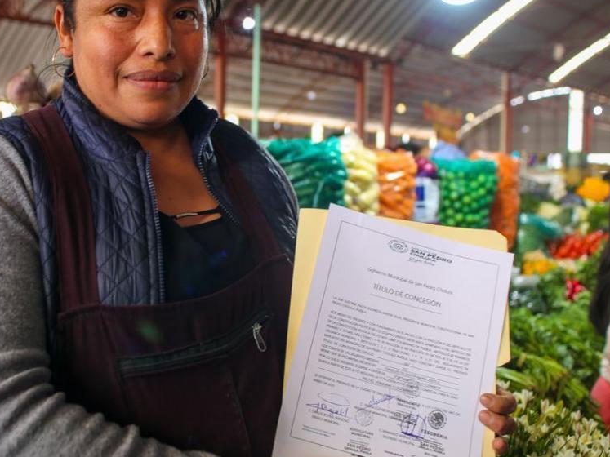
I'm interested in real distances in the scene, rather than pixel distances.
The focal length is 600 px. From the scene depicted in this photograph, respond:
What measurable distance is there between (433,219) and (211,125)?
9.76 feet

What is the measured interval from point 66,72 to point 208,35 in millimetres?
268

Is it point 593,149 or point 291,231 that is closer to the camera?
point 291,231

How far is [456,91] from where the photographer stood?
22.9 m

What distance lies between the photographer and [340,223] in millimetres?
955

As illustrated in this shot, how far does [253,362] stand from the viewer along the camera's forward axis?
965 millimetres

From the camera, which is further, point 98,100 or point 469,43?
point 469,43

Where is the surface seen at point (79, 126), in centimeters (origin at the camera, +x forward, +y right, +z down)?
(93, -37, -17)

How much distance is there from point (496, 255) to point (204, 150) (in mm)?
549

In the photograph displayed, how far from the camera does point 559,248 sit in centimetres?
504

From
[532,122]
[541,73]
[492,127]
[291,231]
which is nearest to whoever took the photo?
[291,231]

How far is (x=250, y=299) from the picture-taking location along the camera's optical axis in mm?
982

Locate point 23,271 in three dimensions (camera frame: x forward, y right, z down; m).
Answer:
(0.77, -0.38, 0.06)

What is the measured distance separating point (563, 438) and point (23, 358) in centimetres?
122

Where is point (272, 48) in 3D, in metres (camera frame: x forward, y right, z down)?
(14.46, -0.81, -4.41)

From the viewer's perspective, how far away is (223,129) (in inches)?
48.0

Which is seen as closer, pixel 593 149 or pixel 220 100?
pixel 593 149

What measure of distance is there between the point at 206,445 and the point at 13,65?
17.9 meters

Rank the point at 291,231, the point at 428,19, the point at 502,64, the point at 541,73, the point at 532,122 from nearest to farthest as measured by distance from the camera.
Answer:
the point at 291,231 < the point at 541,73 < the point at 502,64 < the point at 532,122 < the point at 428,19

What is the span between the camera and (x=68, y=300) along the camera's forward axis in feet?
2.63

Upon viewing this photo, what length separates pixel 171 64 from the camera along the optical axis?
947 millimetres

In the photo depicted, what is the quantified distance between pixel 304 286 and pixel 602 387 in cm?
198

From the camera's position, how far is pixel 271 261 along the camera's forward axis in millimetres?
1046
